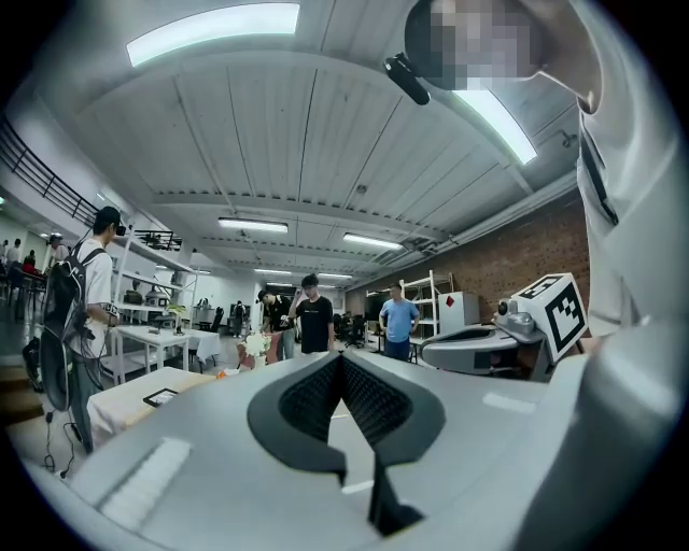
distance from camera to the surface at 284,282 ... 5.79 m
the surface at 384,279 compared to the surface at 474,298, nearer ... the surface at 474,298
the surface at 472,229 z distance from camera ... 2.49 m
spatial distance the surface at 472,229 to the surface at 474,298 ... 1.29 m
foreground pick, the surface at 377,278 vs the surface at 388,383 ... the surface at 388,383
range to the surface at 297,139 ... 1.48 m
